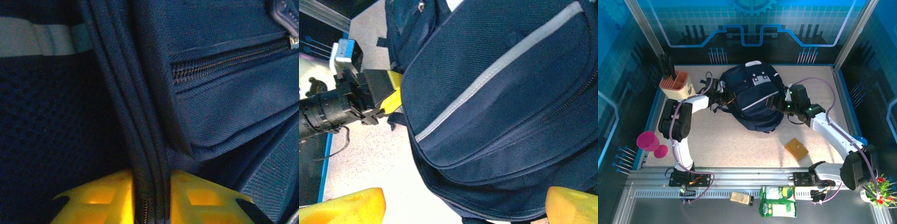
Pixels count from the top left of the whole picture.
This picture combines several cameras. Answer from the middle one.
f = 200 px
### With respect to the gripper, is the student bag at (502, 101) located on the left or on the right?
Hmm, right.

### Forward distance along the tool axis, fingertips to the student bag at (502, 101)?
About 9.5 centimetres.

